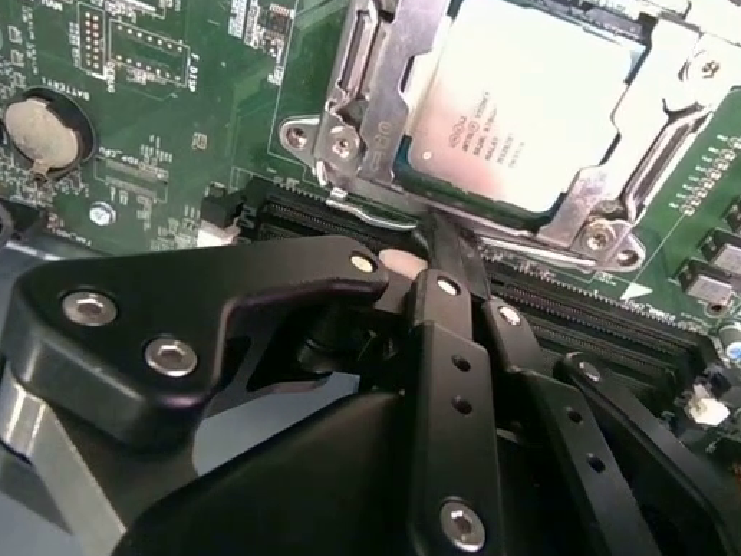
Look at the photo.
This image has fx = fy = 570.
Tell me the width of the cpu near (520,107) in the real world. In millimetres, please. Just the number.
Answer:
44
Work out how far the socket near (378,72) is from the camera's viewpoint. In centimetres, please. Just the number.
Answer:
13.0
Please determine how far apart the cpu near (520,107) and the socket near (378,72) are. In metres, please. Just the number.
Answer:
0.033
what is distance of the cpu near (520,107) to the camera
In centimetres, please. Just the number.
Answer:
12.8
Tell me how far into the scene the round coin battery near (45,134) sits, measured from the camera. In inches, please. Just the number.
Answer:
6.0
